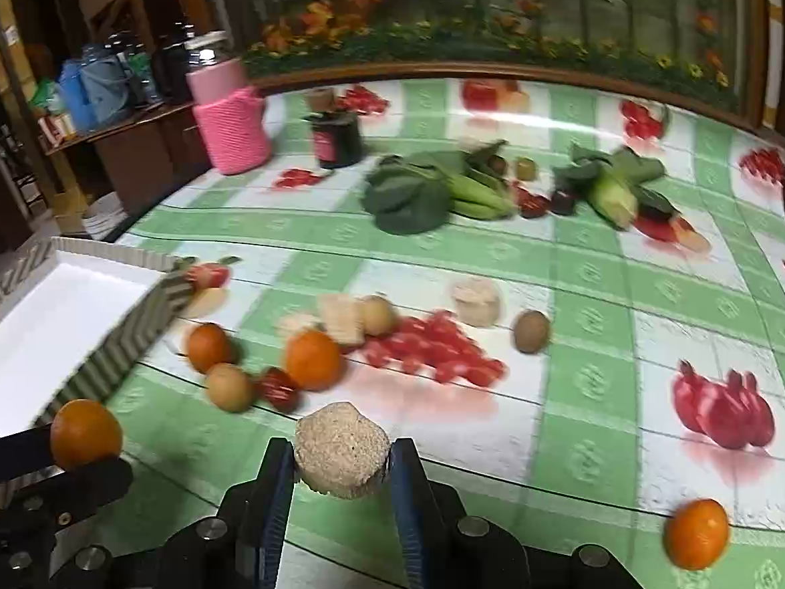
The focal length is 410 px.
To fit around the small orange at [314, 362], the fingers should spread 29 millimeters.
